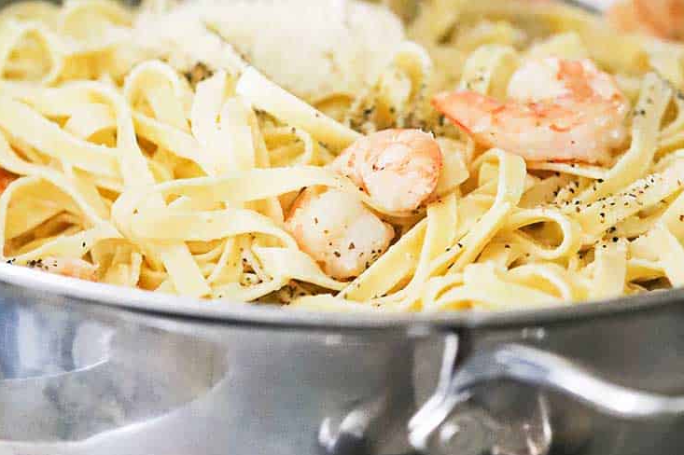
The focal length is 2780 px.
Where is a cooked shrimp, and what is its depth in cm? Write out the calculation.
Position in the image: (547, 113)
Edges: (437, 108), (627, 113)
Apparent size = √((627 − 437)² + (113 − 108)²) = 190 px
True size ≈ 5.2 cm
Distance = focal length × true size ÷ apparent size = 2780 × 5.2 ÷ 190 = 76.1 cm
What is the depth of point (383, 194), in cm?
72.7
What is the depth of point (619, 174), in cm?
75.3
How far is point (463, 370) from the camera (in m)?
0.62
